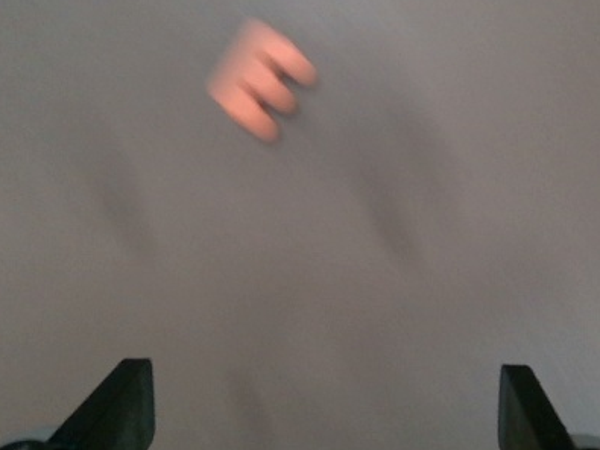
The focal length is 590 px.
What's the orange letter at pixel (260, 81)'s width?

31 mm.

